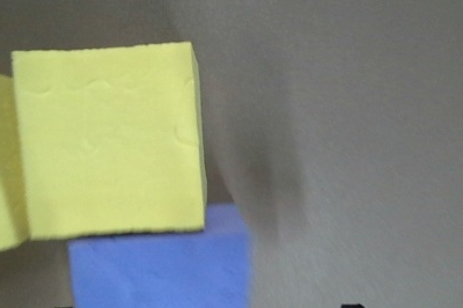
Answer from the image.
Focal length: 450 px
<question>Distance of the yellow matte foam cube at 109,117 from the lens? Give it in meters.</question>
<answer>0.151</answer>
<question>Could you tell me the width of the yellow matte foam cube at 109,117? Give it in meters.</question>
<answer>0.060</answer>
